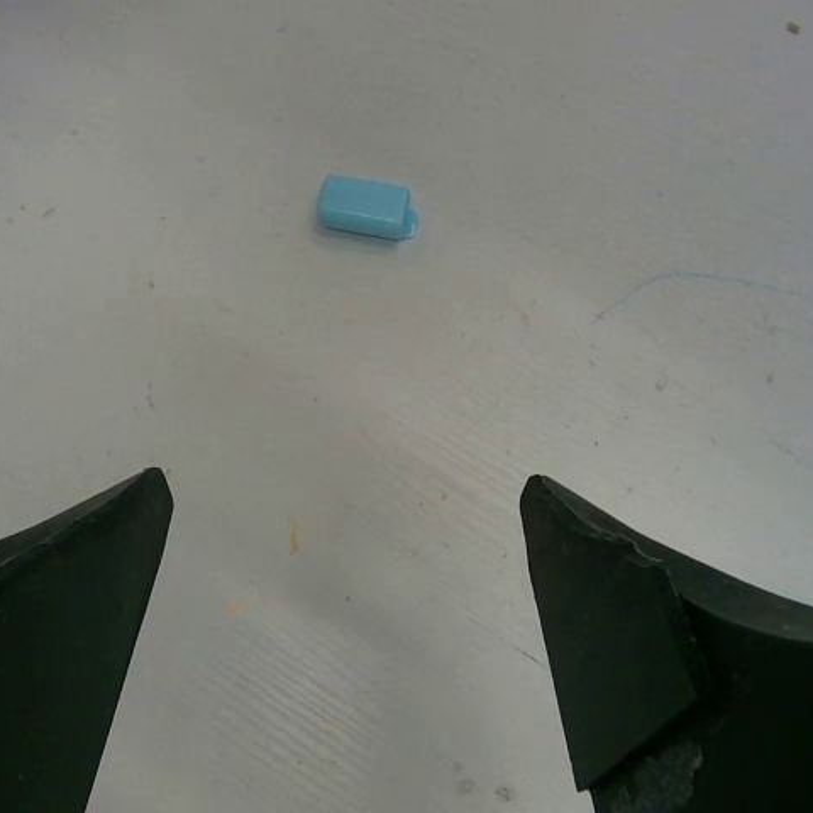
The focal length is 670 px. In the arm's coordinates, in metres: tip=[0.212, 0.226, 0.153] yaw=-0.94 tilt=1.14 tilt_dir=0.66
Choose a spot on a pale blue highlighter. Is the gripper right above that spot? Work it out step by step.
Pale blue highlighter: pixel (354, 204)
Where the gripper would land: (378, 536)
Gap right in the image: about -0.010 m
Gap up in the image: about 0.144 m
Image right, in the arm's axes = (cos(yaw), sin(yaw)) = (cos(-0.94), sin(-0.94)) = (0.590, -0.808)
Image up, in the arm's axes = (-sin(yaw), cos(yaw)) = (0.808, 0.590)
Move = gap right * image right + gap up * image up = -0.010 * (0.590, -0.808) + 0.144 * (0.808, 0.590) = (0.110, 0.093) m
Target = tip + move = (0.212, 0.226) + (0.110, 0.093) = (0.322, 0.319) m
Length of the move = sqrt(0.110^2 + 0.093^2) = 0.144 m
Lined up (within 0.02 m)? 0.144 >= 0.02, so no
